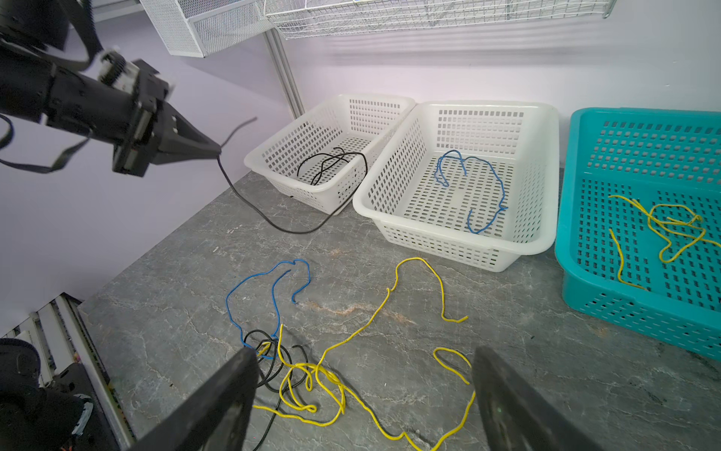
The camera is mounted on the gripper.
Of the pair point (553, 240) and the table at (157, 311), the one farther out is the table at (157, 311).
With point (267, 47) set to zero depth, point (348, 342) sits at -15.5 in.
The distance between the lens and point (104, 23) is 18.8 in.
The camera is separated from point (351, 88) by 28.1 in.
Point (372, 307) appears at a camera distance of 15.0 in.
